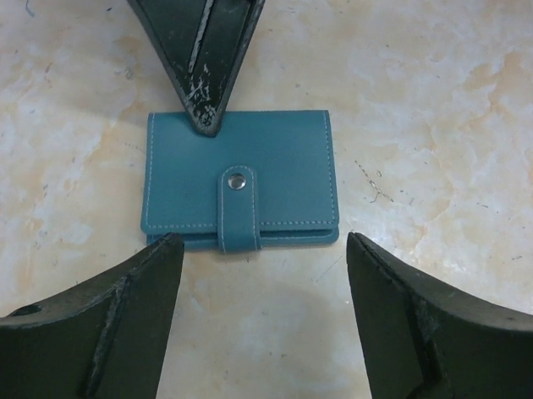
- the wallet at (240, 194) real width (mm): 103
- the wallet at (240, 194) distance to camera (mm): 191
